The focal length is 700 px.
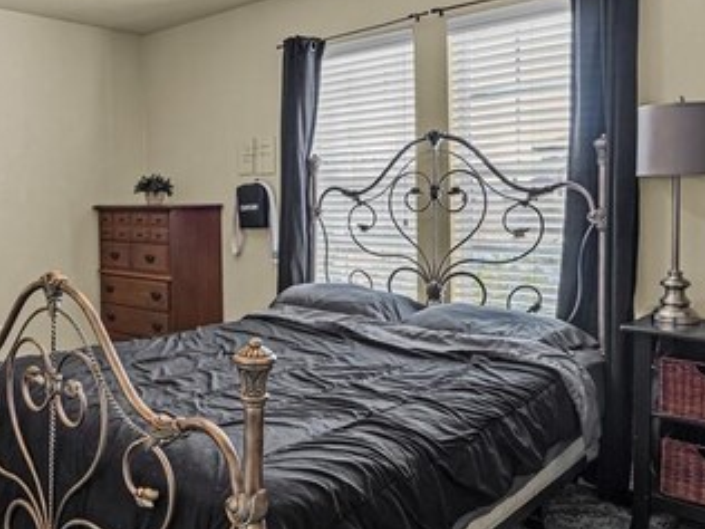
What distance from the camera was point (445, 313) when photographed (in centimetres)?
343

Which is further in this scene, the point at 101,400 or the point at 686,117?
the point at 686,117

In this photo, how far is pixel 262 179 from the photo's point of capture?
467 centimetres

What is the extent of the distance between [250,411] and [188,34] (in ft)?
14.0

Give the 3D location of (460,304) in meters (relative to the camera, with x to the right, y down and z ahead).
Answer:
(0.50, 0.18, 3.55)

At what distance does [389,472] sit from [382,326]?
1.45 metres

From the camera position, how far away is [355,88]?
416 cm

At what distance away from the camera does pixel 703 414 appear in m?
2.81

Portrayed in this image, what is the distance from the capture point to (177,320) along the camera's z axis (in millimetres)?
4603

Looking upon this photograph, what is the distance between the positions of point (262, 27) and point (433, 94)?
57.7 inches

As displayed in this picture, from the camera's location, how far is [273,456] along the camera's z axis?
1.85 metres

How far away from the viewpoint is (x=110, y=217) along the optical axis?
16.4 ft

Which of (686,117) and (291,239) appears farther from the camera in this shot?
(291,239)

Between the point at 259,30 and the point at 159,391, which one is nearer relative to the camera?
the point at 159,391

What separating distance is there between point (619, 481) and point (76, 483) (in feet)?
7.60

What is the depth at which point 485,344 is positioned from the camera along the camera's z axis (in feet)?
9.89

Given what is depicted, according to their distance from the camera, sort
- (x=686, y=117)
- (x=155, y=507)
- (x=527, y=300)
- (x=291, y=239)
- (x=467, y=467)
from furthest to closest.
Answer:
(x=291, y=239), (x=527, y=300), (x=686, y=117), (x=467, y=467), (x=155, y=507)

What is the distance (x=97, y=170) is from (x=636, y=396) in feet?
13.0

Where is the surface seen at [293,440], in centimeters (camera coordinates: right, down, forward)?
(-18, 49, 200)

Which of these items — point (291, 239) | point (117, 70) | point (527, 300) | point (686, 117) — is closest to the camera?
point (686, 117)

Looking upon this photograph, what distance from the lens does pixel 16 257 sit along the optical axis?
15.3 ft

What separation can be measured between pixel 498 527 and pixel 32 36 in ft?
14.1

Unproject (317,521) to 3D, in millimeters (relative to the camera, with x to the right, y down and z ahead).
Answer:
(-90, 581, 1671)
